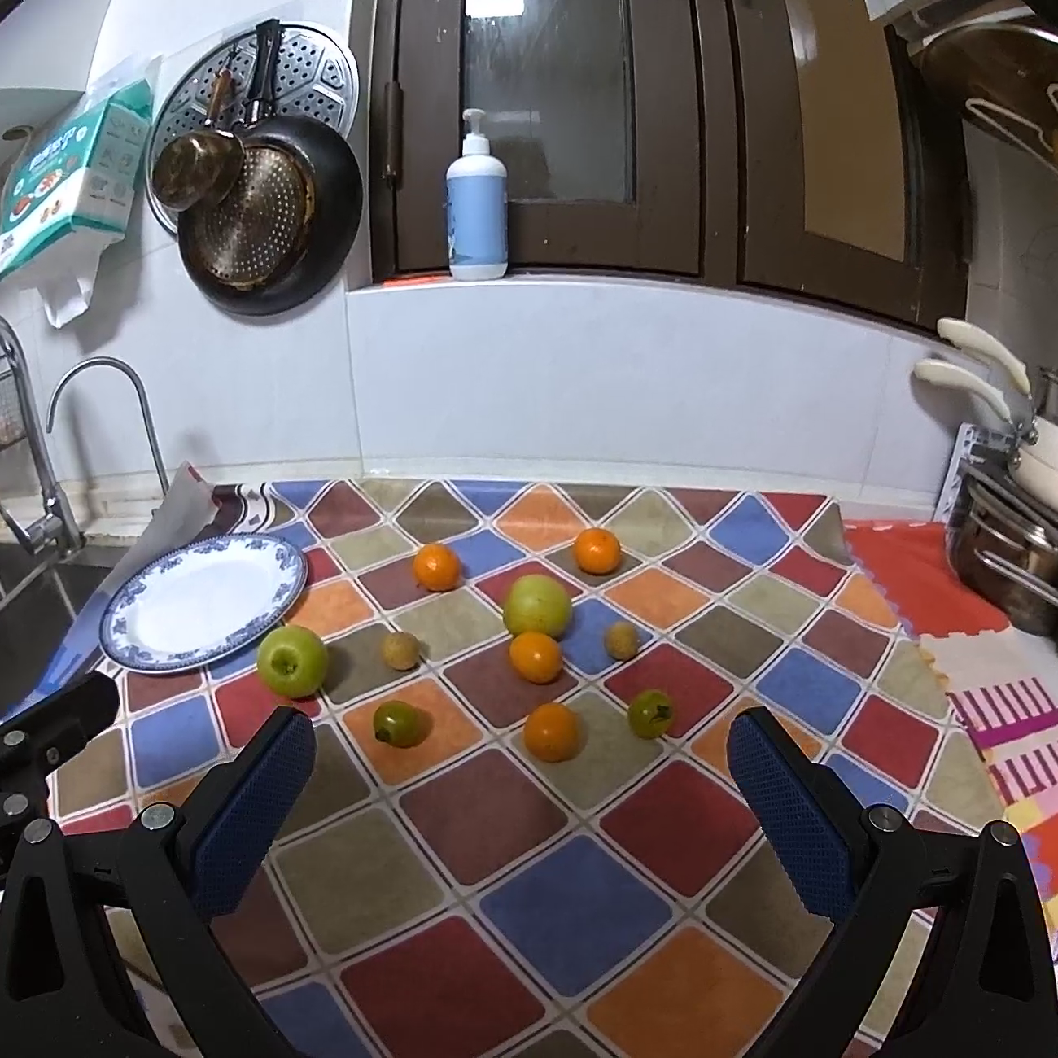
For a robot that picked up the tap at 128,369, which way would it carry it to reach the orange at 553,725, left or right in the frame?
Right

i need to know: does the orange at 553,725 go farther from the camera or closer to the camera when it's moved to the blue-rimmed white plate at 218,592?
Farther

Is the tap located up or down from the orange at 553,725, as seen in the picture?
Up

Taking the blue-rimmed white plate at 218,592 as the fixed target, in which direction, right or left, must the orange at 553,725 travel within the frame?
Left

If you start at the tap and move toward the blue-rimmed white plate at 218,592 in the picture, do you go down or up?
Down

